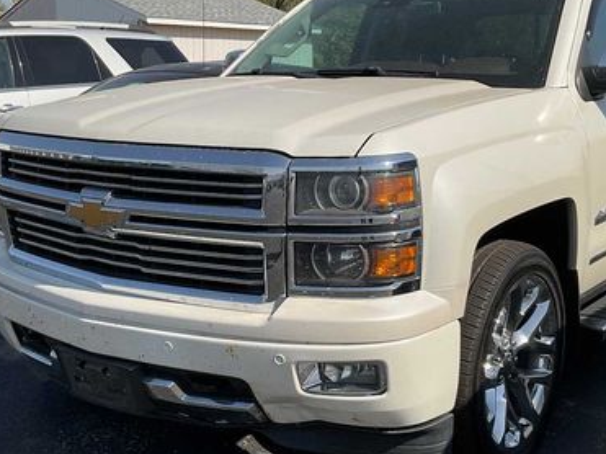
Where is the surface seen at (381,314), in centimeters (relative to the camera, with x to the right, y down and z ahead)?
(24, 26, 265)

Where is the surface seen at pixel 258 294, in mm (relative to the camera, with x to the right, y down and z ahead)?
(-139, 215, 2803)

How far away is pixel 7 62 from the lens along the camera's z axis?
28.6 ft

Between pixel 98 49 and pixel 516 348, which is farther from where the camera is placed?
pixel 98 49

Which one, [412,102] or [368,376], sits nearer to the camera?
[368,376]

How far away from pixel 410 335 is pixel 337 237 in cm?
38

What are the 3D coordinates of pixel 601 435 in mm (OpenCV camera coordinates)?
(1314, 916, 3802)

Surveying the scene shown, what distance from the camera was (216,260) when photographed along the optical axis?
285 cm

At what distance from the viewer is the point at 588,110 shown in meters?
3.73

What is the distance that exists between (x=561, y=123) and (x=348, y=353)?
1487 millimetres

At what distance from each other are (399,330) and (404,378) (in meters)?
0.16

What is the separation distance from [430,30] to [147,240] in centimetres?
197

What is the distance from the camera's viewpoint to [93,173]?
10.2 ft

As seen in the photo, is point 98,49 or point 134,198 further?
point 98,49

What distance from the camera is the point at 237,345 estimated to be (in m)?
2.74

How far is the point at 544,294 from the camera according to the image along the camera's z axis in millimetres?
3519

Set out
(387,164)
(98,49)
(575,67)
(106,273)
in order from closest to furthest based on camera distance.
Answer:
(387,164)
(106,273)
(575,67)
(98,49)

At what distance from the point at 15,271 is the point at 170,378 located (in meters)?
0.89

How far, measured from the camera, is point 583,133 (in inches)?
143

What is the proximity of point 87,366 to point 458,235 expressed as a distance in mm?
1356

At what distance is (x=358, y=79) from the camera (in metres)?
3.89

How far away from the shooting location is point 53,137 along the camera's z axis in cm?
331

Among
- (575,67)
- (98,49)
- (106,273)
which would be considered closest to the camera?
(106,273)
